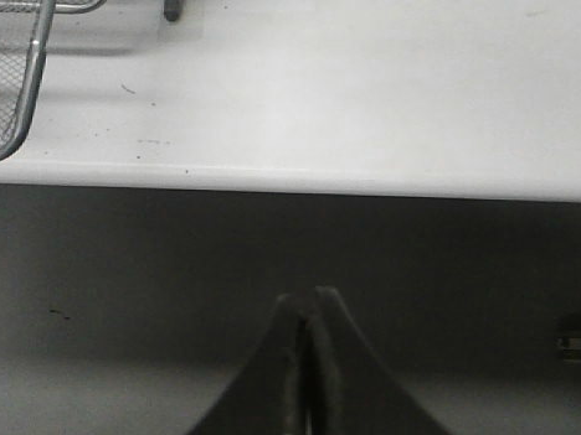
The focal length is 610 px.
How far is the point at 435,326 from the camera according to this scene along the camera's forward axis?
103.6 centimetres

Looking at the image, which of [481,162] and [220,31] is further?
[220,31]

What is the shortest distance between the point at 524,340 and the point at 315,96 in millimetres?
784

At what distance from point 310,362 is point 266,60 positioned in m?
0.34

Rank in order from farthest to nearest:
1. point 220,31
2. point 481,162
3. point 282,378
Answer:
point 220,31 → point 481,162 → point 282,378

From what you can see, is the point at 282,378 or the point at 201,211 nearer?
the point at 282,378

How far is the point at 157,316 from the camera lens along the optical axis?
1.07m

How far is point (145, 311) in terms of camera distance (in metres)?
1.07

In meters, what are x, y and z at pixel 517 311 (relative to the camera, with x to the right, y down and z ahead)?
(0.379, 0.157, 1.036)

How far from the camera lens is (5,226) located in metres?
1.13

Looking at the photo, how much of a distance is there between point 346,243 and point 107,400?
473 millimetres

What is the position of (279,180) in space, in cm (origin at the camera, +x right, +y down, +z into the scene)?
(-0.7, -2.3, 37.5)

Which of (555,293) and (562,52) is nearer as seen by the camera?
(562,52)

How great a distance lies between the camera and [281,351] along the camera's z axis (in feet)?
0.30

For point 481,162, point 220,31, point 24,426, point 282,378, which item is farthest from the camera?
point 24,426

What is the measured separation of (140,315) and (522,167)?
0.83 m

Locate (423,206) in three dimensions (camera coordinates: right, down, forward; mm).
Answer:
(238, -20, 1087)

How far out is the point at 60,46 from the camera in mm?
411

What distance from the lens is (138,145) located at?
15.17 inches

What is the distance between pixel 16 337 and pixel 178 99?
83.5cm

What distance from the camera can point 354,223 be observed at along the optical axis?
109.0 centimetres

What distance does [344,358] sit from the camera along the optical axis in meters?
0.09

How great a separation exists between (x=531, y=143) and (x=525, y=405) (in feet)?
2.44
